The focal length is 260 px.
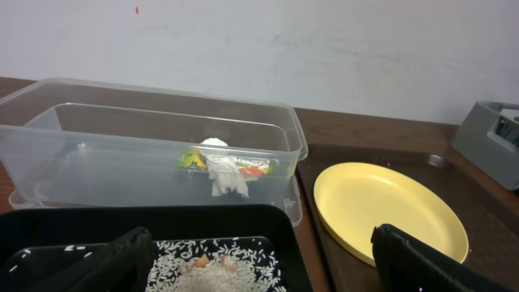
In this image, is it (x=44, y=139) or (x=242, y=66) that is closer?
(x=44, y=139)

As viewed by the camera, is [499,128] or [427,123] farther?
[427,123]

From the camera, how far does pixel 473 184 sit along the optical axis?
422mm

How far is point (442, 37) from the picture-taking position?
55.2 cm

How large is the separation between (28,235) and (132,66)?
15.75 inches

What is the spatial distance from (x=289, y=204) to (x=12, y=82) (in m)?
0.606

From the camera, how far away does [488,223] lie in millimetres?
358

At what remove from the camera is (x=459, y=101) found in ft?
2.077

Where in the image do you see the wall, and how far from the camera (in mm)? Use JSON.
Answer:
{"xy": [324, 48], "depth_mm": 551}

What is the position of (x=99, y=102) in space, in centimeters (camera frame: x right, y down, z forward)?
(-21.4, -5.8, 34.7)

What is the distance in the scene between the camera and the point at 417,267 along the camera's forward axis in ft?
0.231

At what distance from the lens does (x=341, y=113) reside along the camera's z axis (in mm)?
623

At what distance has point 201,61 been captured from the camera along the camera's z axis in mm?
549

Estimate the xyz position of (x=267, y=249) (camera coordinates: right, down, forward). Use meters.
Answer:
(0.007, 0.108, 0.276)

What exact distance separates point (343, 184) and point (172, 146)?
25.1 centimetres

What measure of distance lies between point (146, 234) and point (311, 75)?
543 millimetres

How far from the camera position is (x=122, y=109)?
1.162ft

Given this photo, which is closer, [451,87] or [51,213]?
[51,213]
